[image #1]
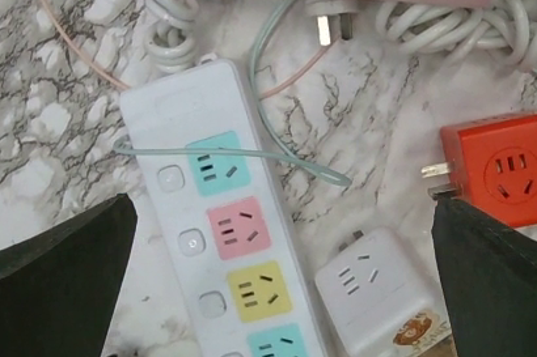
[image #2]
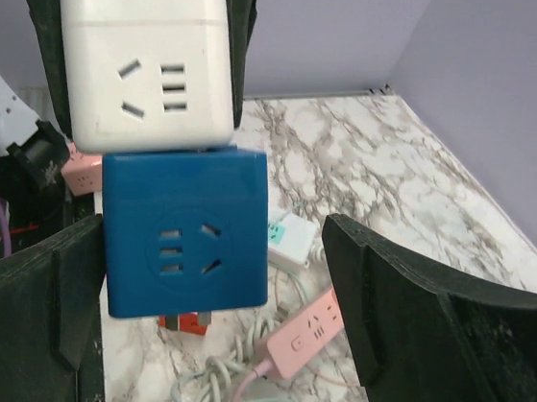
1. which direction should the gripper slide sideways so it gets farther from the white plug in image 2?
Right.
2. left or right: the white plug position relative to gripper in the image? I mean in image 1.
Right.
